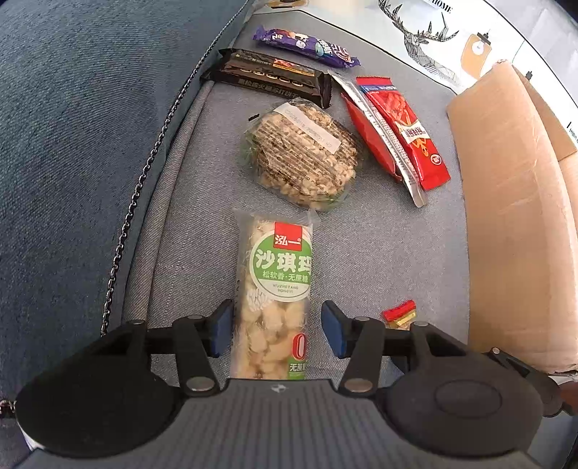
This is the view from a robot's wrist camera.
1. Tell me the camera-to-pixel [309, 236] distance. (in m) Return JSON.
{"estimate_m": 0.163}
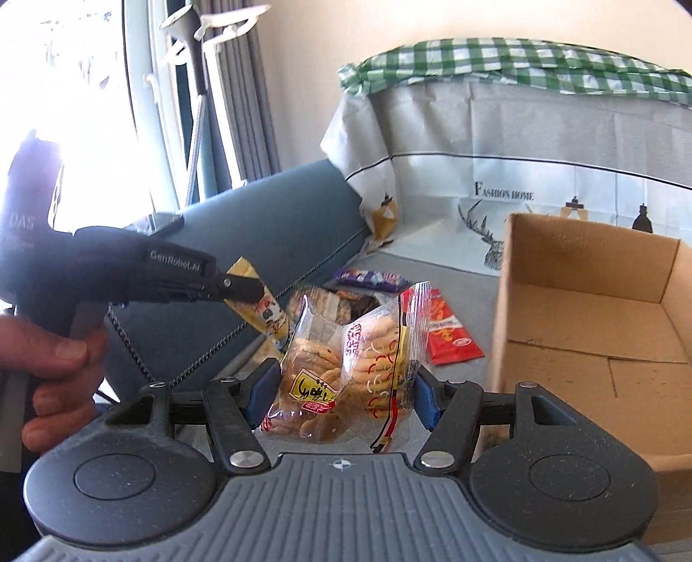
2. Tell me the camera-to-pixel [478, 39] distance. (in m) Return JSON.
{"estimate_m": 0.510}
